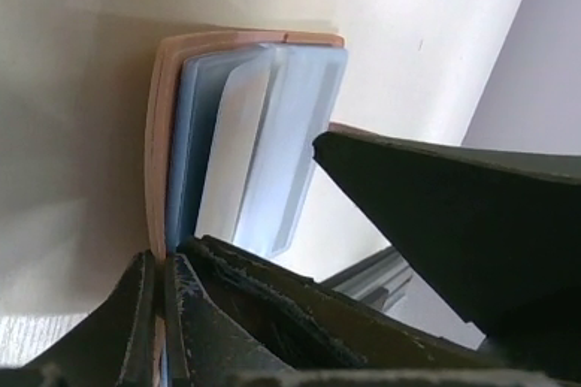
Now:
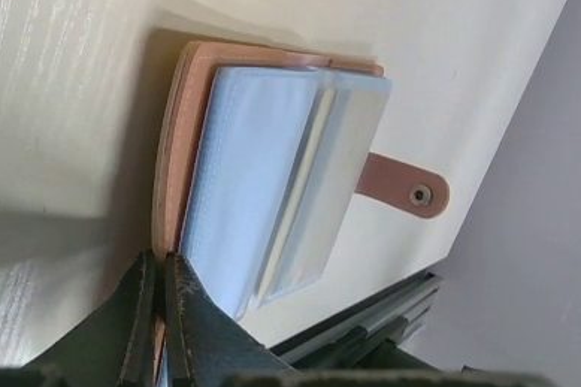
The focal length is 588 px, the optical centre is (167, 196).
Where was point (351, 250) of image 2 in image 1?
[330, 227]
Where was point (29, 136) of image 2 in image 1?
out of view
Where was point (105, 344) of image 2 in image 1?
on the gripper
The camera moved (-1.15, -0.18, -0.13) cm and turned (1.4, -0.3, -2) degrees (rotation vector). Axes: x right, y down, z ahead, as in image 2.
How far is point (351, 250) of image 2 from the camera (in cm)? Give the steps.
In image 1: (330, 227)
Lens distortion: small
With the camera's turn undone = (330, 227) rotated by (-1.4, 0.3, 2) degrees = (332, 247)
Parallax in x = 332 - 351 = -19 px
Pixels from centre = 332 - 167 = 165 px
Depth = (focal length × move right - pixels from centre × move ahead) / parallax = (588 × (-1.15) - 165 × (-0.13)) / (-19) = (-676.2 - (-21.45)) / (-19) = -654.75 / (-19) = 34.5 cm
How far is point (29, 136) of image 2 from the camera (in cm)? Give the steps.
In image 1: out of view, so can't triangulate
Depth by eye ≈ 11.6 cm
